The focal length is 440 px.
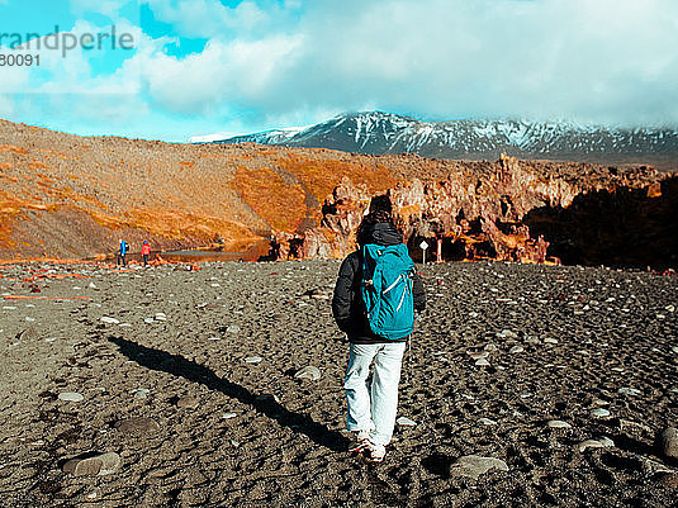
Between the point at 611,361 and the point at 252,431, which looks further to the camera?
the point at 611,361

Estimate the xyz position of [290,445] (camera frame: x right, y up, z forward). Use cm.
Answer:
(-58, -229, 530)

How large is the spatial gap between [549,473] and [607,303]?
39.8ft

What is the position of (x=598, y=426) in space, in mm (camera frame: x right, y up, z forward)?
(3237, -2151, 5607)

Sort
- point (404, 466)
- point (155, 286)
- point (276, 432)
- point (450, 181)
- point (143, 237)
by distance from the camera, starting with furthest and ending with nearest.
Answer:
1. point (143, 237)
2. point (450, 181)
3. point (155, 286)
4. point (276, 432)
5. point (404, 466)

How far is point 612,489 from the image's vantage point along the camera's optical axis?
417 cm

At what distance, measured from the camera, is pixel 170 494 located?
4.23 m

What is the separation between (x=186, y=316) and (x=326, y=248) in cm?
2591

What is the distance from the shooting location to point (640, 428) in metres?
5.46

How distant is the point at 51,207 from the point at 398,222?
4789cm

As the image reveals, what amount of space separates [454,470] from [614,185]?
175 feet

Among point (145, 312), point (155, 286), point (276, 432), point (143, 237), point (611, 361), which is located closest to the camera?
point (276, 432)

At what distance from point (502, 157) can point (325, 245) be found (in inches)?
892

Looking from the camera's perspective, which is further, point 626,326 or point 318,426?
point 626,326

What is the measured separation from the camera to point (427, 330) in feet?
36.9

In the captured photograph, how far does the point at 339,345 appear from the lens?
984 cm

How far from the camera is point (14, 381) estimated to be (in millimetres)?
7251

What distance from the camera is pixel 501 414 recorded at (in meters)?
6.07

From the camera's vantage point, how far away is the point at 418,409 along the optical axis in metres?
6.32

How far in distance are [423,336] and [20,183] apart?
282 ft

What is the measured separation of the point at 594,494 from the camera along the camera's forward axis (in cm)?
410

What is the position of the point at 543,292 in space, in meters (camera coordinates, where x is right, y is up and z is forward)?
(7.80, -1.46, 17.16)

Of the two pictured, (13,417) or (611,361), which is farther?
(611,361)
